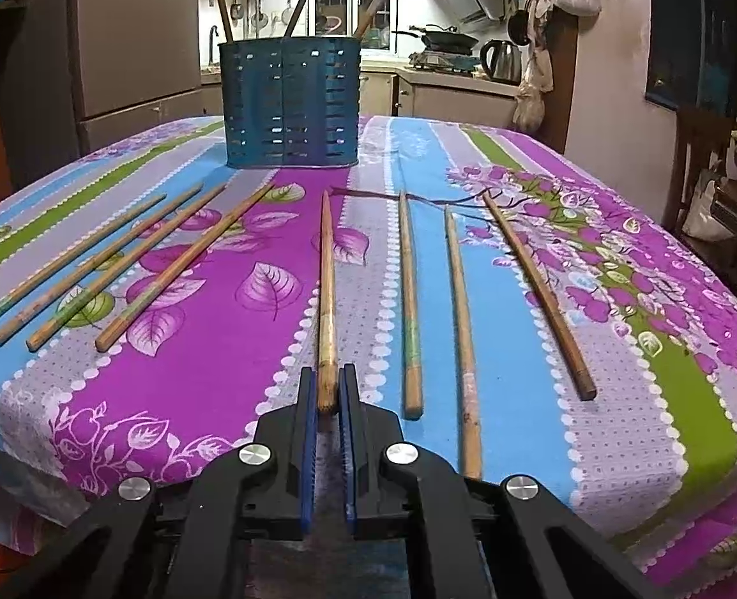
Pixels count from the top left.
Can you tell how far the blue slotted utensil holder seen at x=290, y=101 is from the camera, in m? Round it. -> 0.35
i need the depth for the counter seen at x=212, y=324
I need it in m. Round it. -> 0.17
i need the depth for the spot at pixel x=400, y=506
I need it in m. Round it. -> 0.07
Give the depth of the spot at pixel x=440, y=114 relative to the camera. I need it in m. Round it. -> 1.49
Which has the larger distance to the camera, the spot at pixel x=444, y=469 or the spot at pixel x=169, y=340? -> spot at pixel x=169, y=340
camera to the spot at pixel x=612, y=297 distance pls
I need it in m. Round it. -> 0.21
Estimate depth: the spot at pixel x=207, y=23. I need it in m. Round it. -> 2.03
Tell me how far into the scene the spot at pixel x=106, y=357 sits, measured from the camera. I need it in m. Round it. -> 0.15
